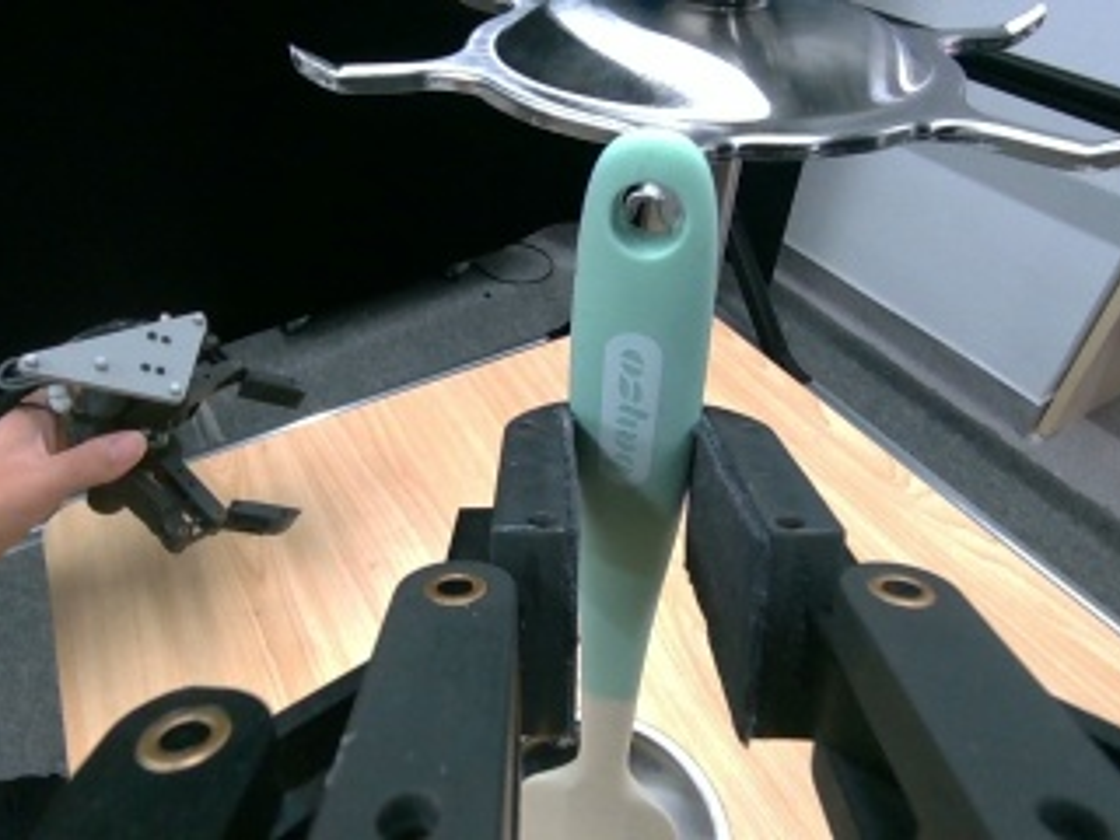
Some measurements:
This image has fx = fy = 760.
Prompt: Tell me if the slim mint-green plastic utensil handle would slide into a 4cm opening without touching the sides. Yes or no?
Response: Yes.

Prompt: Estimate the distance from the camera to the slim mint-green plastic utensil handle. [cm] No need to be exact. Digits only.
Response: 9

